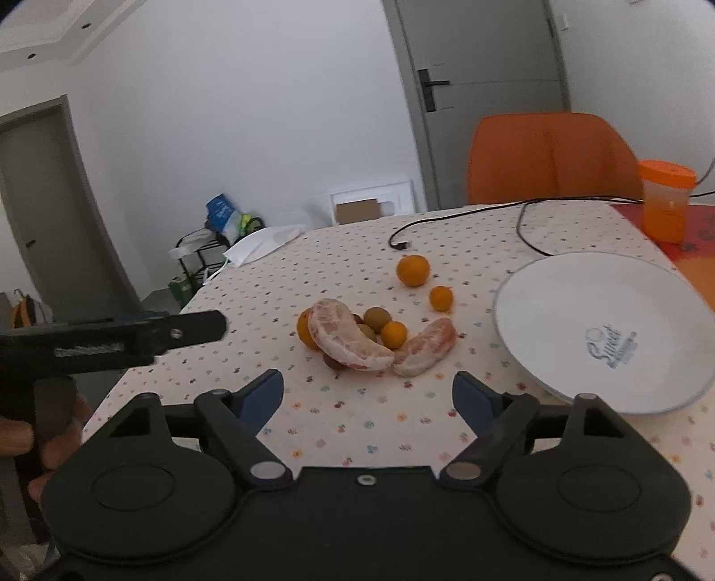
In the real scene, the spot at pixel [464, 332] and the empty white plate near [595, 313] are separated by 13 centimeters, point to point.
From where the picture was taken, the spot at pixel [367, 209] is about 180 centimeters away.
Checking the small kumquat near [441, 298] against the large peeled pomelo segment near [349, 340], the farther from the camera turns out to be the small kumquat.
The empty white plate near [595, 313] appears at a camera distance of 26 centimeters.
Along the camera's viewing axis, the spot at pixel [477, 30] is 121 centimeters out.
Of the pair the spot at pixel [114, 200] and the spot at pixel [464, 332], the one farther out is the spot at pixel [114, 200].
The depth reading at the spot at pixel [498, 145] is 68 centimeters.
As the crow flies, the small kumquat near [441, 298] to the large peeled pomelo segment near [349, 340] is 11 centimeters.
